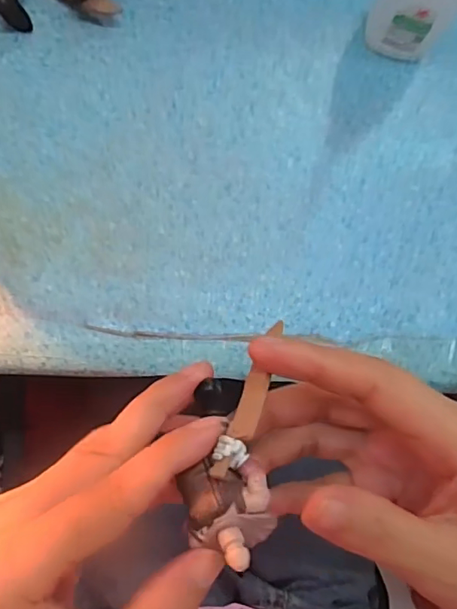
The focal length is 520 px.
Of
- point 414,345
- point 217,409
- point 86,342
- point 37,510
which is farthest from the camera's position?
point 414,345

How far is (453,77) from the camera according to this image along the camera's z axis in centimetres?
29.0

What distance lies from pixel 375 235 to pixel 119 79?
143 millimetres

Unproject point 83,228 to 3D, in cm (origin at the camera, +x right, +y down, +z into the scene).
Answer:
(-6.8, -3.4, 25.1)

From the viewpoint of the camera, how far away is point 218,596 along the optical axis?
40.2 centimetres

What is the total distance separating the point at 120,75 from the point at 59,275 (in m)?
0.10

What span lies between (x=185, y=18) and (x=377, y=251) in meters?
0.14

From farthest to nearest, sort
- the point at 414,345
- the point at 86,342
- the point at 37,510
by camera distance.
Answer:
1. the point at 414,345
2. the point at 86,342
3. the point at 37,510

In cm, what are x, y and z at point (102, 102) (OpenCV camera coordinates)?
(-5.9, -9.2, 26.1)

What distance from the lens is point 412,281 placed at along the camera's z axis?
0.27m

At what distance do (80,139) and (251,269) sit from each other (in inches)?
3.93

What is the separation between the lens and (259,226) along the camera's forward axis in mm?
264

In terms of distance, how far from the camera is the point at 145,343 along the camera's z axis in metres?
0.25

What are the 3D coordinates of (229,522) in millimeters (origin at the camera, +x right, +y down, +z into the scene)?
(0, 66, 149)

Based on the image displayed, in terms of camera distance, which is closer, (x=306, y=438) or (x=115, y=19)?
(x=306, y=438)

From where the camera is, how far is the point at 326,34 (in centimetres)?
28.1

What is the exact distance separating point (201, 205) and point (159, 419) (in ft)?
0.41

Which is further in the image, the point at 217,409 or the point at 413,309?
the point at 413,309

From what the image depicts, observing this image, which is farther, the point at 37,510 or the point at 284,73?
the point at 284,73

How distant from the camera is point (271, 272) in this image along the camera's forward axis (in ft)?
0.86

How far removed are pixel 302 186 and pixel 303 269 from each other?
4.0 centimetres

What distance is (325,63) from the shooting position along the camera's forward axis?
28.0 cm

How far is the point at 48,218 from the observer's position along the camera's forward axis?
24.9cm
